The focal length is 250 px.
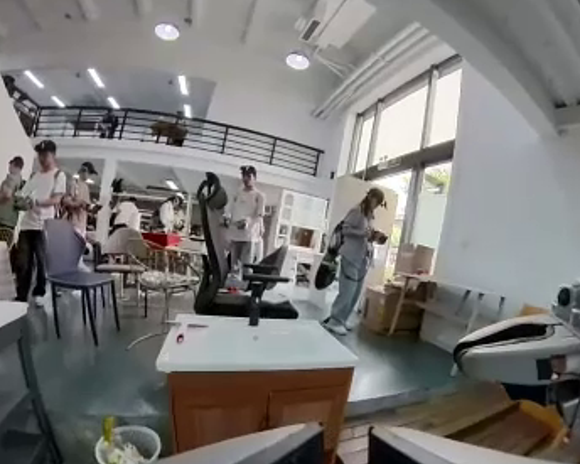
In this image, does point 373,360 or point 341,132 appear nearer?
point 373,360

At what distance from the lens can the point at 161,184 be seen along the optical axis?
7.63m

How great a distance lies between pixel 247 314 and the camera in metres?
1.35

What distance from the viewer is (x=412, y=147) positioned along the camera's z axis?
14.078 ft

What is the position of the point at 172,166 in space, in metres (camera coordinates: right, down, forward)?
(-2.871, -1.684, 6.393)

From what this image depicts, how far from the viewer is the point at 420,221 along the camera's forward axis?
147.18 inches

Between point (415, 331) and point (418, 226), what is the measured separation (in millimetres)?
1778

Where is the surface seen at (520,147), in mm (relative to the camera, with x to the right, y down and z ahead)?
(2307, -1067, 2073)

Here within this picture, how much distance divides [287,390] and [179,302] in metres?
2.55

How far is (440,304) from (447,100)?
11.098 ft

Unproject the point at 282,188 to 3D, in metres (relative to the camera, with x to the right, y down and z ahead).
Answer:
(-0.208, -1.163, 7.008)

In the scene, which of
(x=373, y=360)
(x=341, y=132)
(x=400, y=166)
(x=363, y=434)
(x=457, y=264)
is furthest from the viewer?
(x=341, y=132)

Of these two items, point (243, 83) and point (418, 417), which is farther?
point (243, 83)

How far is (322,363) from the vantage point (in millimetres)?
713

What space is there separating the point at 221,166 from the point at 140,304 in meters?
4.71

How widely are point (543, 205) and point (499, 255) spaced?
67.0 cm

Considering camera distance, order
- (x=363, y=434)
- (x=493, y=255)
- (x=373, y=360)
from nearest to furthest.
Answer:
(x=363, y=434)
(x=373, y=360)
(x=493, y=255)

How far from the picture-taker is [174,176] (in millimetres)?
7065

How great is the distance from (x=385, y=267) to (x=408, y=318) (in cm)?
129.4

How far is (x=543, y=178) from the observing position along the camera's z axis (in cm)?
177.6

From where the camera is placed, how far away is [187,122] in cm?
695.3

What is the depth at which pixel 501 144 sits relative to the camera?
2297 mm

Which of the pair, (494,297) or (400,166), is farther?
(400,166)
